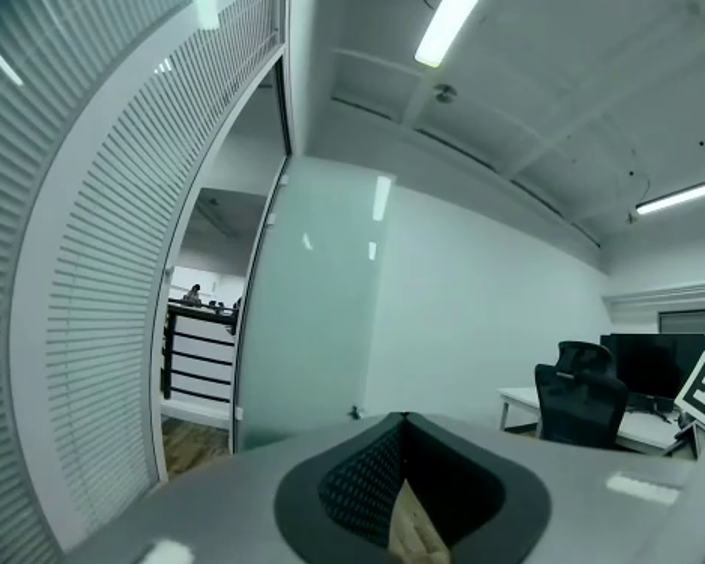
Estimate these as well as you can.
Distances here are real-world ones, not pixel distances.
[INFO] the point at (599, 227) to the point at (238, 274) straight line: 5.71 m
[INFO] range the point at (523, 364) to the point at (586, 376): 1.82 m
[INFO] closer to viewer the point at (238, 274) vs the point at (301, 251): the point at (301, 251)
